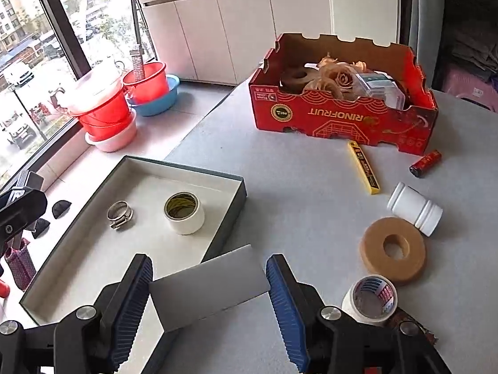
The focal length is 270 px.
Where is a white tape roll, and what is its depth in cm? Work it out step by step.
Pixel: (192, 218)
Opposite edges: (174, 194), (195, 231)
Size in the image = √((195 − 174)² + (231 − 194)²) = 43 px
Actual size ≈ 5.5 cm
Depth = focal length × actual size ÷ size in the image = 270 × 5.5 ÷ 43 = 34.5 cm
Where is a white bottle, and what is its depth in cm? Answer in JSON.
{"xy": [407, 203], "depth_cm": 25.5}
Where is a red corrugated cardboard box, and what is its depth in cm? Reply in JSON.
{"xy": [365, 121], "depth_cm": 33.9}
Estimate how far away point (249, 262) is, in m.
0.114
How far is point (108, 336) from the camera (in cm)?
6.8
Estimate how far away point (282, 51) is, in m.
0.497
